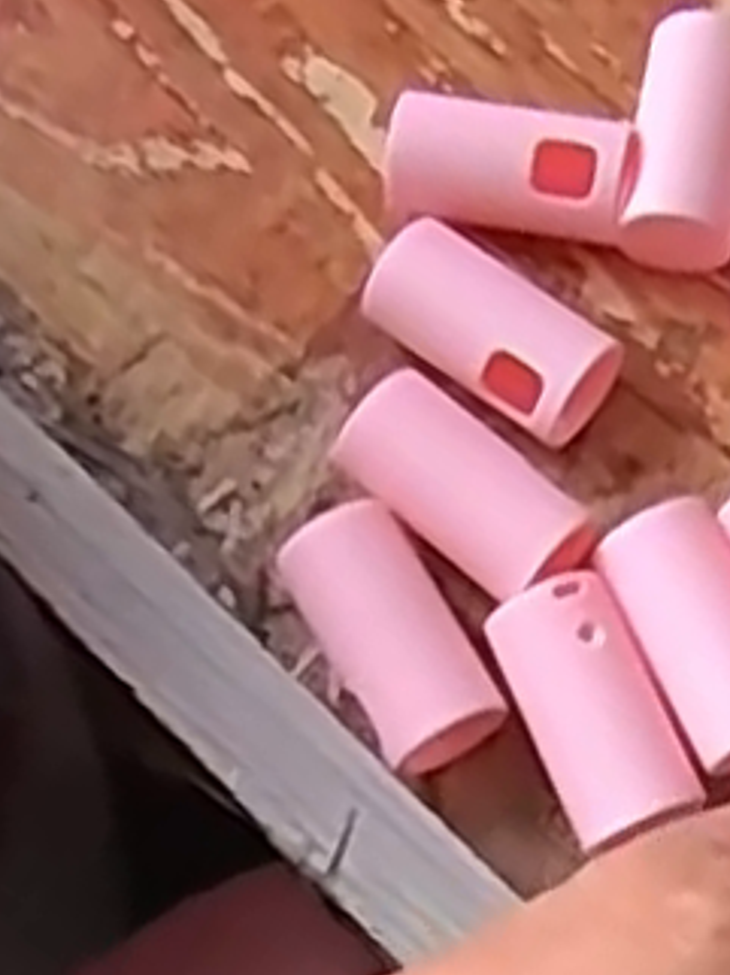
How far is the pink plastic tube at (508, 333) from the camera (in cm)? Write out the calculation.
Edge pixels: (380, 253), (601, 406)
Real span: about 6.8 cm
Apparent span = sqrt((601 - 380)^2 + (406 - 253)^2) = 269 px
Focal length: about 1820 px
Distance = focal length * real span / apparent span = 1820 * 6.8 / 269 = 46.0 cm
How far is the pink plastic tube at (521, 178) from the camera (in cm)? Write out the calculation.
Edge pixels: (384, 150), (625, 184)
Real span: about 6.3 cm
Apparent span = sqrt((625 - 384)^2 + (184 - 150)^2) = 243 px
Distance = focal length * real span / apparent span = 1820 * 6.3 / 243 = 47.2 cm
